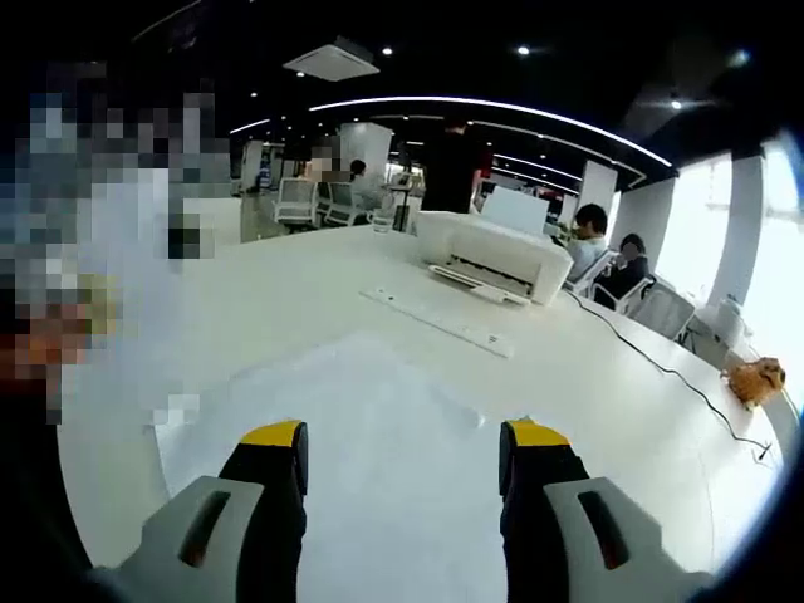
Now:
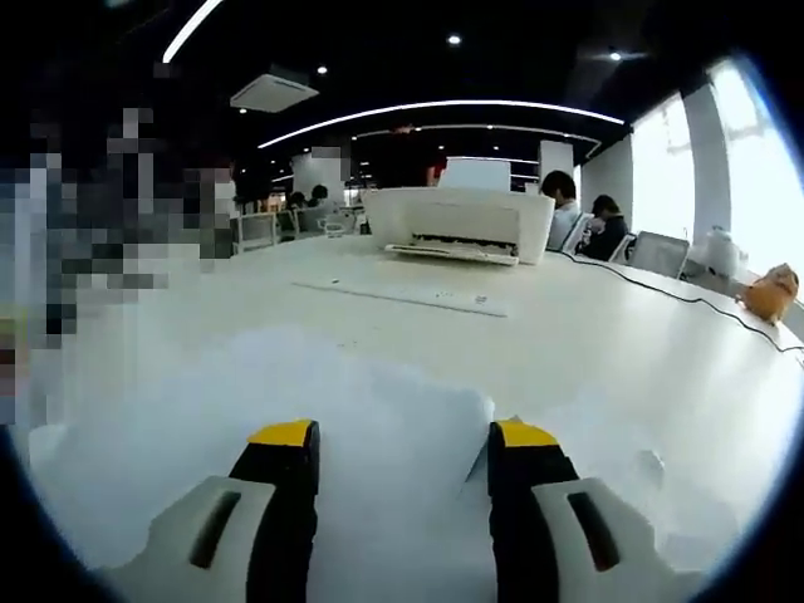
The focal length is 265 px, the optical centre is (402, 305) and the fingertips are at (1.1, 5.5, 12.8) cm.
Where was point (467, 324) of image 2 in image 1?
[478, 358]
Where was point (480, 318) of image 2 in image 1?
[489, 355]
